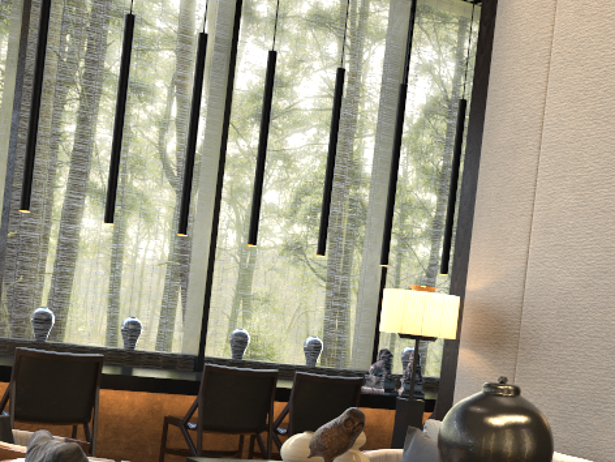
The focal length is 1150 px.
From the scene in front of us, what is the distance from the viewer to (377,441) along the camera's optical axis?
313 inches

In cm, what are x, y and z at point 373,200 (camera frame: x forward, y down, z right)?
(943, -24, 54)

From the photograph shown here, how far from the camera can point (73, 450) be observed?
3208mm

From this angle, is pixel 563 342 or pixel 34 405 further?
pixel 34 405

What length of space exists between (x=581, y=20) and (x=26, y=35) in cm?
426

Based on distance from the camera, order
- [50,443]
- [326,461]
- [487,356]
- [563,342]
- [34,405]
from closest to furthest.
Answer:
[50,443] < [326,461] < [563,342] < [487,356] < [34,405]

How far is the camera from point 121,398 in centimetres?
713

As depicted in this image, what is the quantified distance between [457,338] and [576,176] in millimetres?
1105

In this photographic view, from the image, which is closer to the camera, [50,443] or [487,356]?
[50,443]

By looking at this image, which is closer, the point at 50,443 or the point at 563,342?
the point at 50,443

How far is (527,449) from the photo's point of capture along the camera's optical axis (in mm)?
2860

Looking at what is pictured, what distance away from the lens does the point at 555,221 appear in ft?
17.1

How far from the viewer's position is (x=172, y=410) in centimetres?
727

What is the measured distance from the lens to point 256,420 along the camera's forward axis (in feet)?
22.1

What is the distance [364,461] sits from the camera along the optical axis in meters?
4.10

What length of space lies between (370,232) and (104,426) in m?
3.15

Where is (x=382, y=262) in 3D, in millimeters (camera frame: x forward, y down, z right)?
(8027, 222, 521)

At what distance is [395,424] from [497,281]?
86 cm

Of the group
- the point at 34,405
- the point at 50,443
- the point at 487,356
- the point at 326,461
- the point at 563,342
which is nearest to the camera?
the point at 50,443

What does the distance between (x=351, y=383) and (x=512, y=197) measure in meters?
1.91

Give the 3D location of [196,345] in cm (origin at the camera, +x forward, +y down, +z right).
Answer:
(871, 86, -83)

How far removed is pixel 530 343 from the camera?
17.2ft

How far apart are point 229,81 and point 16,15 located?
1.55 meters
